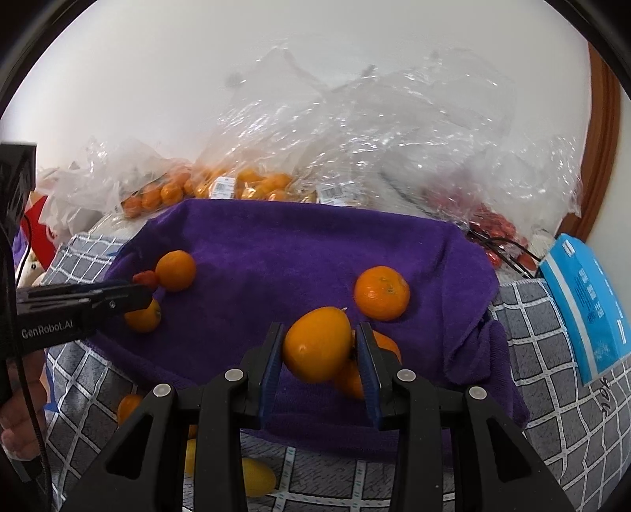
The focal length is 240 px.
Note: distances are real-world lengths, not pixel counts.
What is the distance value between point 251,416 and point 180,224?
26.2cm

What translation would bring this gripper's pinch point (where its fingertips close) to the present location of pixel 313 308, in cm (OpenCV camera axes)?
(-0.6, -0.5, 6.1)

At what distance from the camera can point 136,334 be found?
0.161 metres

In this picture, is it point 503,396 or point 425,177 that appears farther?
point 425,177

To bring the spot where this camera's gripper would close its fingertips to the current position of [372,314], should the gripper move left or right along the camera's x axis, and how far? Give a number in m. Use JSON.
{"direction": "right", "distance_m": 0.036}

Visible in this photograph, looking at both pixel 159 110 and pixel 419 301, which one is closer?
pixel 419 301

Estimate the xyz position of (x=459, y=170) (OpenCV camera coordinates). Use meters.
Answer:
(0.134, -0.094, 0.193)

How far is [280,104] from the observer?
0.265 metres

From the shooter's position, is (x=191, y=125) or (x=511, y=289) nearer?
(x=511, y=289)

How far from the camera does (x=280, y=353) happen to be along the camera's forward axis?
0.333 ft

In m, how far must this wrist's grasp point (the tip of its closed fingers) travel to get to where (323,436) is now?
0.055

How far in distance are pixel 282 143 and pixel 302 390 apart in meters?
0.287

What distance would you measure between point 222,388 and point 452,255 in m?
0.215

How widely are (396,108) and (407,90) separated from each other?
37mm

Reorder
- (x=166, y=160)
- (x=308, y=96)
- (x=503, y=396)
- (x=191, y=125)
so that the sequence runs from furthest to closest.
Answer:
(x=191, y=125) > (x=166, y=160) > (x=308, y=96) > (x=503, y=396)

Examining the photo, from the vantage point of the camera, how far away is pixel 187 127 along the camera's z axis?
0.348 meters

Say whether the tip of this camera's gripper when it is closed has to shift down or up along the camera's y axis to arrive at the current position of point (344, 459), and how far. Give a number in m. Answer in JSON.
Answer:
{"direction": "down", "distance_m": 0.075}

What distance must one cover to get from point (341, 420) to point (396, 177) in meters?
0.223

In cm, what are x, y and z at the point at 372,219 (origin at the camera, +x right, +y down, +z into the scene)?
(5.2, -4.8, 23.8)

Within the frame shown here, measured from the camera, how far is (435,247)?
0.218 m

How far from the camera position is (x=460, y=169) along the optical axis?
192 millimetres

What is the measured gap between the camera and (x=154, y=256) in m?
0.215

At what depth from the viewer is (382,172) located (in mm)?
231

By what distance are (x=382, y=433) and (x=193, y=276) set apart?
195mm

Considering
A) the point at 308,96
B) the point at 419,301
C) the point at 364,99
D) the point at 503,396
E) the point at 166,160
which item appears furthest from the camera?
the point at 166,160

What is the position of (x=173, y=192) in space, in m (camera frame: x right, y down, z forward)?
(-0.241, -0.125, 0.335)

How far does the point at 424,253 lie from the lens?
0.721 ft
